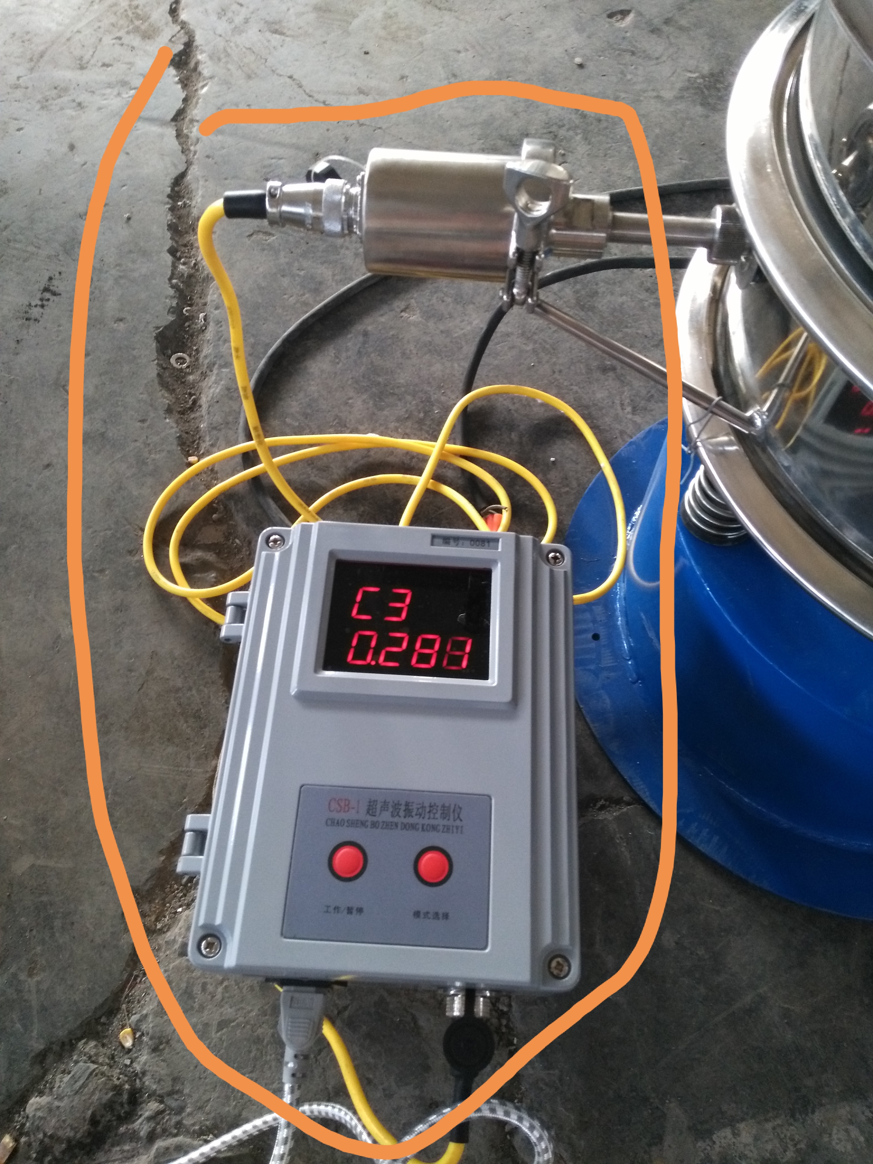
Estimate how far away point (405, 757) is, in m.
0.57
